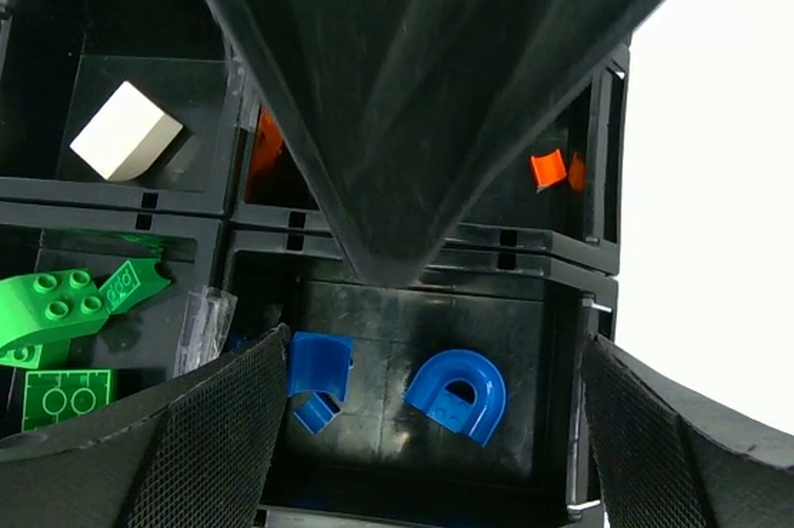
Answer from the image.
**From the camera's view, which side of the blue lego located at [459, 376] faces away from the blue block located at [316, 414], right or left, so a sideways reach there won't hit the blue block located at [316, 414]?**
right

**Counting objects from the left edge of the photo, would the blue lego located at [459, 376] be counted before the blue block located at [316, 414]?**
no

